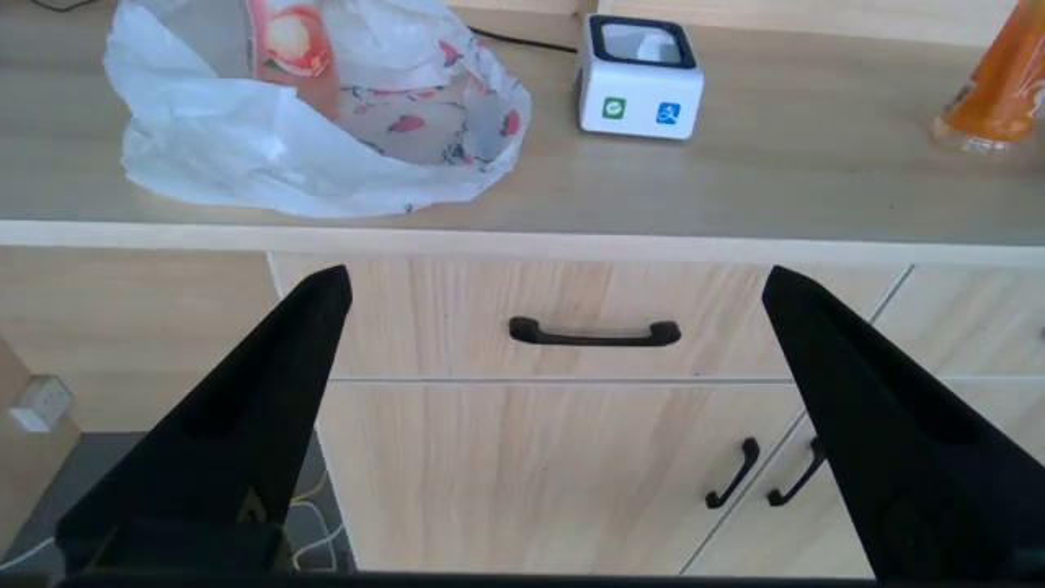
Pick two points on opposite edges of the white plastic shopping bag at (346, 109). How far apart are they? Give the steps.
True size ≈ 25.9 cm
Opposite edges: (128, 109), (531, 109)
Size in the image = 531 − 128 = 403 px
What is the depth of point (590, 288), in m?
0.390
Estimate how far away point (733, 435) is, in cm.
54.3
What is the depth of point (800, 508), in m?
0.671
